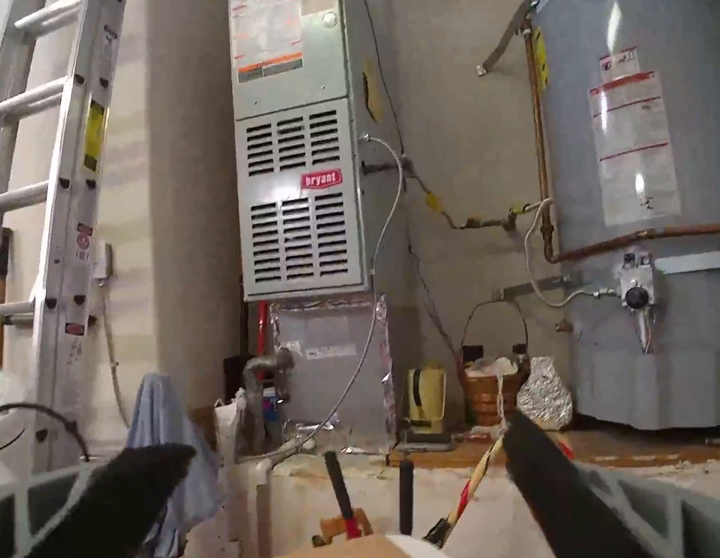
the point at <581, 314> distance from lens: 5 ft
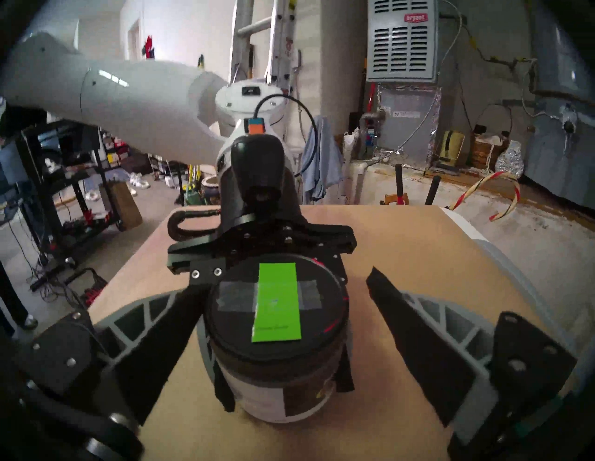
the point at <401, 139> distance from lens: 4 ft
